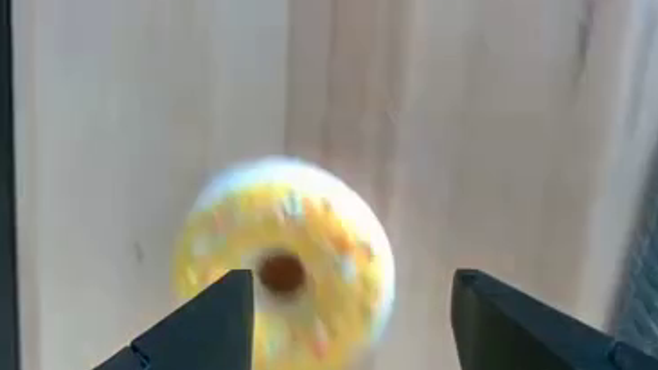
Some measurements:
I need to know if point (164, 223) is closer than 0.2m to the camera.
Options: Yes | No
Yes
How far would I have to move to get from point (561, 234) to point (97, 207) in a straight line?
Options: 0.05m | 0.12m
0.12m
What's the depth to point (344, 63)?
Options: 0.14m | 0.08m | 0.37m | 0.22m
0.14m
